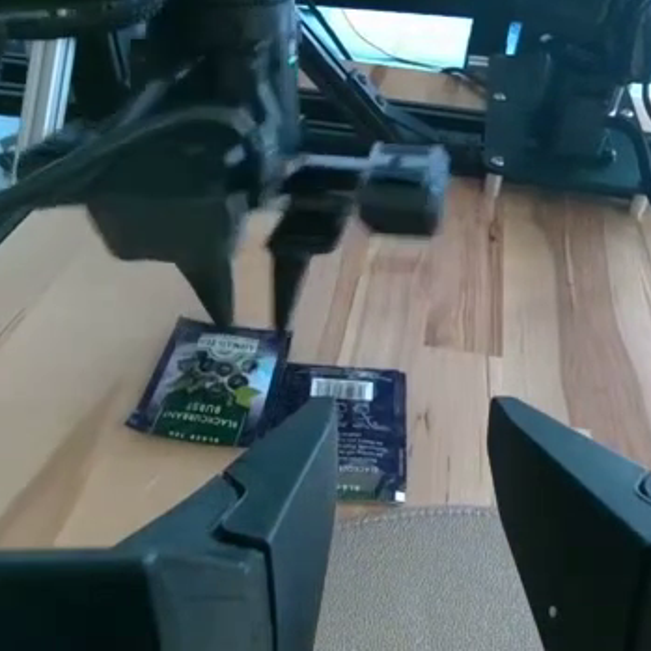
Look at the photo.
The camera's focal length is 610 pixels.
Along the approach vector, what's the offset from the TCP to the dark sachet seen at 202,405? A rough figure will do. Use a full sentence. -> Along the gripper's pointing direction, the dark sachet seen at 202,405 lies ahead of the fingertips by 16 centimeters.
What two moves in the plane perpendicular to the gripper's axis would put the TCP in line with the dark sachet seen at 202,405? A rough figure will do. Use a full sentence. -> To line the gripper up with the dark sachet seen at 202,405 in its own frame, it should move 9 centimeters left and 9 centimeters down.
